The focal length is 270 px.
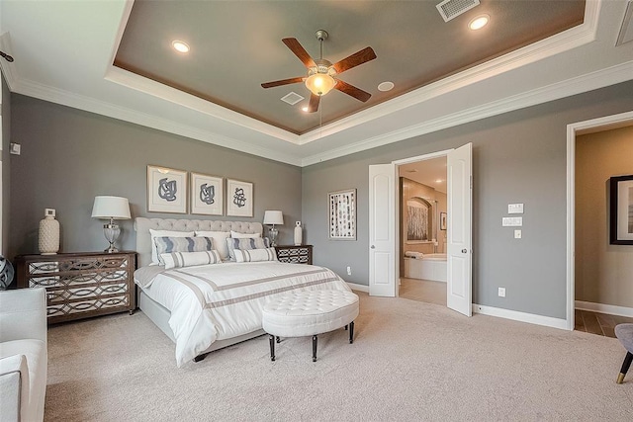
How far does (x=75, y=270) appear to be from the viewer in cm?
318

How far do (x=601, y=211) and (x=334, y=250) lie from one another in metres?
4.20

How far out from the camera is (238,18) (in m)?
2.51

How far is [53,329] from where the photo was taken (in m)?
3.05

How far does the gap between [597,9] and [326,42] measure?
2245 millimetres

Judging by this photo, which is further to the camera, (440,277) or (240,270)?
(440,277)

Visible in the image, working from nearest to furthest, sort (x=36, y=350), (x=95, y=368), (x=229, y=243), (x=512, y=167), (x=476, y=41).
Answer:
(x=36, y=350), (x=95, y=368), (x=476, y=41), (x=512, y=167), (x=229, y=243)

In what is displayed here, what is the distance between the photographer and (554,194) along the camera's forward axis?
10.7 ft

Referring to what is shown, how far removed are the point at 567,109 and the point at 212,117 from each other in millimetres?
4630

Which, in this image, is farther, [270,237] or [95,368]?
[270,237]

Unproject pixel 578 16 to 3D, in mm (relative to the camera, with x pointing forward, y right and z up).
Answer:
(2484, 2383, 1775)

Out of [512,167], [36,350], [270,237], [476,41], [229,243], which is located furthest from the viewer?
[270,237]

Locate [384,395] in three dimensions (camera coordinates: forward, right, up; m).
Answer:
(1.89, 0.47, -1.28)

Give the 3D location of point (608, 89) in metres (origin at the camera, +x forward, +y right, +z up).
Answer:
(2.99, 3.20, 1.33)

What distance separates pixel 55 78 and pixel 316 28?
3.05 meters

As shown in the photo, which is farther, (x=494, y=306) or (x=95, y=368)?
(x=494, y=306)

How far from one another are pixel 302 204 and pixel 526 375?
492cm

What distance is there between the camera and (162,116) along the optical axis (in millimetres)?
4121

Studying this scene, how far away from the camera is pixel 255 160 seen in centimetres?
557

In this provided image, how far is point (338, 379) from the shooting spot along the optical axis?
2094 millimetres

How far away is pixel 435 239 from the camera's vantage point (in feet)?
31.0

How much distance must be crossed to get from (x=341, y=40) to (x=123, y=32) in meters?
2.08

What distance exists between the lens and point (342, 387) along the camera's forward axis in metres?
1.98
